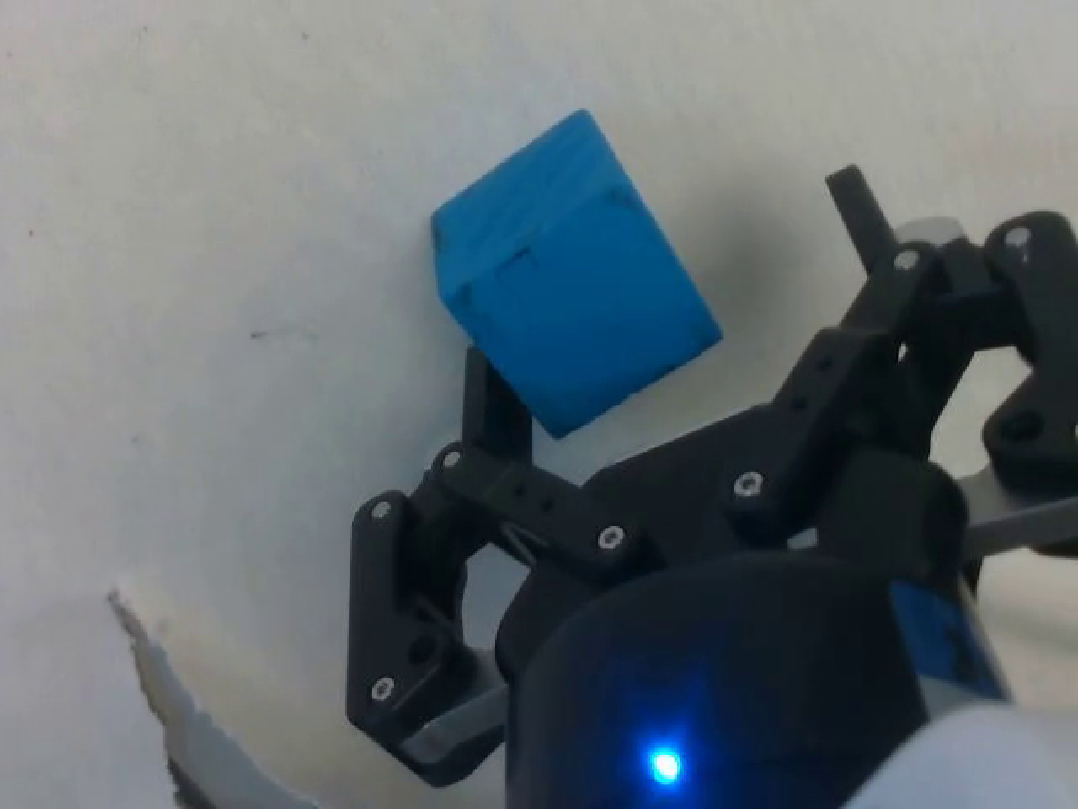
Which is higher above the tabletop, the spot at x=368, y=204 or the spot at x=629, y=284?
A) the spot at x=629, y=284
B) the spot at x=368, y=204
A) the spot at x=629, y=284
